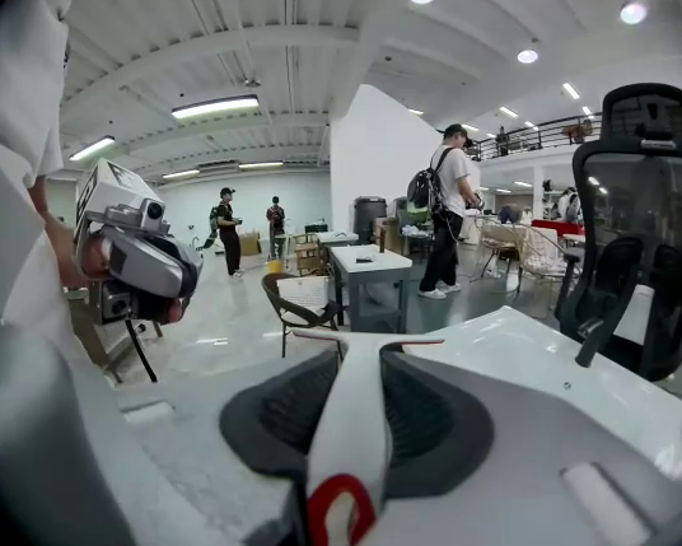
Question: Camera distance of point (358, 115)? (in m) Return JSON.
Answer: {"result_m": 2.77}

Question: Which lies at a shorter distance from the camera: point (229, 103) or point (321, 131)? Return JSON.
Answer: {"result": "point (229, 103)"}

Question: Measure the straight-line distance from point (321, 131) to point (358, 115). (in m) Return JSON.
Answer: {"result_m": 1.22}

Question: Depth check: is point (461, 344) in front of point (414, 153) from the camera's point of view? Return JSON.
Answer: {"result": true}

